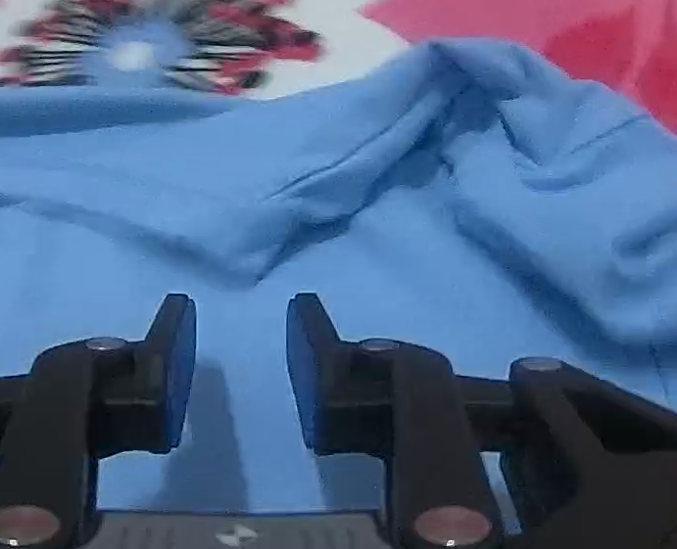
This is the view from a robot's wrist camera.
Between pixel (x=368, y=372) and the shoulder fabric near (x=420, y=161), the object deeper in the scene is the shoulder fabric near (x=420, y=161).
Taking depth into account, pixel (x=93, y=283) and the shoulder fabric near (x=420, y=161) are 89 millimeters apart.
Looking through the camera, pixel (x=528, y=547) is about 60 millimeters away.
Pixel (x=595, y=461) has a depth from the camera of 71 millimeters.
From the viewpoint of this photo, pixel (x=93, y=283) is 171 millimeters away.
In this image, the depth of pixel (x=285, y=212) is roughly 178 millimeters.
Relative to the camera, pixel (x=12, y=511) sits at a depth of 61 millimeters.
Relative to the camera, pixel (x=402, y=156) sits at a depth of 188 millimeters.
